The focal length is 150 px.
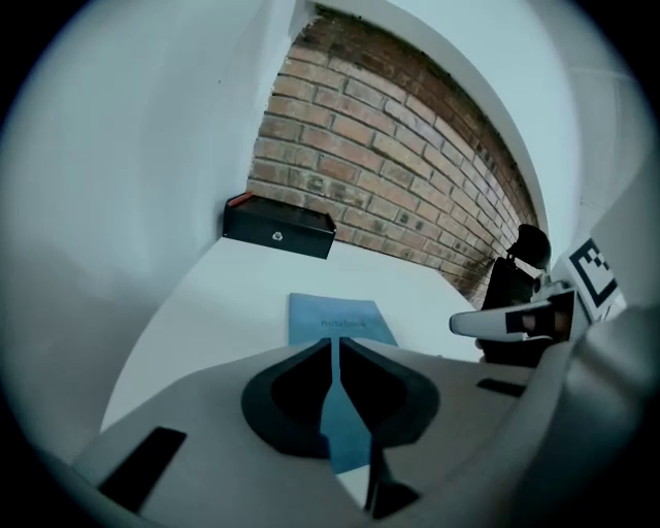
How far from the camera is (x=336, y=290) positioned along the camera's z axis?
28.7cm

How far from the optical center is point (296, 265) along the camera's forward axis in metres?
0.310

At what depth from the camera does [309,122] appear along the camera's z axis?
1.052ft

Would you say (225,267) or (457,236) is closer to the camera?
(225,267)

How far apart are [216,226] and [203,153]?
0.157 metres

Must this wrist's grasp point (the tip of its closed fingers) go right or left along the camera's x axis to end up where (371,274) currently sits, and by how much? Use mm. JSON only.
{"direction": "right", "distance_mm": 91}

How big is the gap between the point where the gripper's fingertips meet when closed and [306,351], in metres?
0.034

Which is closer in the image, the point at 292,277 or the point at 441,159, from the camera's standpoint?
the point at 292,277

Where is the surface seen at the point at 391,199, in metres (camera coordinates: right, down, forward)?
(0.189, -0.203, 0.466)

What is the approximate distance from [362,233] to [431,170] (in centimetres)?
32.8

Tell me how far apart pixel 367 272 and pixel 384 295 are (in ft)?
0.271

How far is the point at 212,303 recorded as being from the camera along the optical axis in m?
0.168

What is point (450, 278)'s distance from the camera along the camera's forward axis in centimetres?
73.5

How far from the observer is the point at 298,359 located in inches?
2.81

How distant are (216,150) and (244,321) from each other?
0.946 feet

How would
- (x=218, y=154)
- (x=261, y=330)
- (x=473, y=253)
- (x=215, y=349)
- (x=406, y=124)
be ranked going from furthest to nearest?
(x=473, y=253) > (x=406, y=124) > (x=218, y=154) > (x=261, y=330) > (x=215, y=349)

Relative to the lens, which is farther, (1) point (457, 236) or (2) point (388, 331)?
(1) point (457, 236)

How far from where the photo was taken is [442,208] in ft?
1.685

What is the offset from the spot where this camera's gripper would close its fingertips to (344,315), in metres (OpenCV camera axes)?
(0.010, 0.024, 0.113)

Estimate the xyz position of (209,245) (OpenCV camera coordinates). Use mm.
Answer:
(-262, -35, 283)

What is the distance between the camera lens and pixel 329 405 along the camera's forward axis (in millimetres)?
115

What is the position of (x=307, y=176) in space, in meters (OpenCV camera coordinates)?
(-0.068, -0.235, 0.394)

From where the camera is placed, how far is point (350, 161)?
390 mm

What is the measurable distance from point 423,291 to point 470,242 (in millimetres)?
517

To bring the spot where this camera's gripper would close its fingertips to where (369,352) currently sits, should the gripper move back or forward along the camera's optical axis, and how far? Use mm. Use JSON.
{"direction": "back", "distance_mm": 33}

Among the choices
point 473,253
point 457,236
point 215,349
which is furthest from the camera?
point 473,253

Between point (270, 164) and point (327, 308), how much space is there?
388 mm
